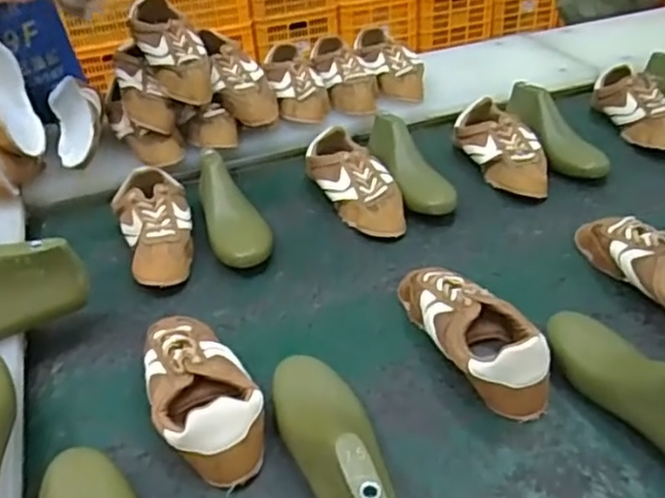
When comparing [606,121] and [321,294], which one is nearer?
[321,294]

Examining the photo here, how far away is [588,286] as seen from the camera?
819 mm

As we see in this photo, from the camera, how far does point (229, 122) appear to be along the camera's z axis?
1.093 meters

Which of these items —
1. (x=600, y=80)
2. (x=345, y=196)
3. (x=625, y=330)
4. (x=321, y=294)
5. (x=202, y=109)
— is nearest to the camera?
(x=625, y=330)

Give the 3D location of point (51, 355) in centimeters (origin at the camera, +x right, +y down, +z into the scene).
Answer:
(-31.8, 12.1, 77.2)

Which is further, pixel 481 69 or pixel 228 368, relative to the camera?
pixel 481 69

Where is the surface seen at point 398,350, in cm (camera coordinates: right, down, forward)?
(7.2, 11.0, 73.8)

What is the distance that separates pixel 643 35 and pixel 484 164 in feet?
2.030

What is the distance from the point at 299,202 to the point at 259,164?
4.96 inches

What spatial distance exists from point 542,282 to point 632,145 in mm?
415

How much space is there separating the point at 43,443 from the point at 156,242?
0.294m

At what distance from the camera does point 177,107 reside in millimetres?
1108

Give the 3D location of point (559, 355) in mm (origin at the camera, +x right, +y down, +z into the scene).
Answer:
(230, 108, 689)

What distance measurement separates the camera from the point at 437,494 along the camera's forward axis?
0.591 meters

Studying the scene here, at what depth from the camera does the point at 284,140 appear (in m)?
1.109

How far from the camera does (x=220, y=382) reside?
66.4 cm

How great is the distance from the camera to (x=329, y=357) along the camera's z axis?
733 millimetres

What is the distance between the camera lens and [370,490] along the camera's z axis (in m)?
0.513

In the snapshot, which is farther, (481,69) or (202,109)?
(481,69)

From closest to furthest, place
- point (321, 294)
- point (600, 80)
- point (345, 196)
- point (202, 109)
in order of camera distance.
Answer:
1. point (321, 294)
2. point (345, 196)
3. point (202, 109)
4. point (600, 80)

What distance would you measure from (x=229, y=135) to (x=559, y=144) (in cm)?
51.5

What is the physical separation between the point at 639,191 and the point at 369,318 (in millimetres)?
470

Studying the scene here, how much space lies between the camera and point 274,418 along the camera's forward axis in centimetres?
66.2
